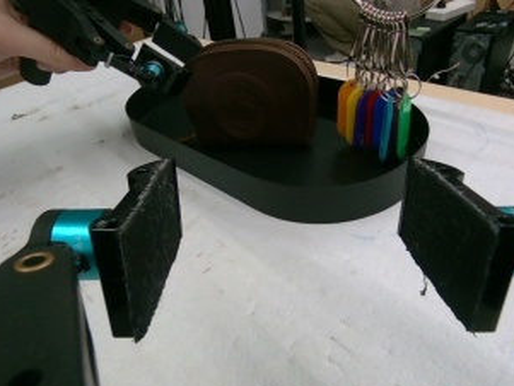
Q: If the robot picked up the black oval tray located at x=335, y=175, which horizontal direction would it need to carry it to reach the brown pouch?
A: Left
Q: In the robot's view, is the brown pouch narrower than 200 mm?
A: Yes
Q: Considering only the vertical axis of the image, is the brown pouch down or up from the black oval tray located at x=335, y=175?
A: Up
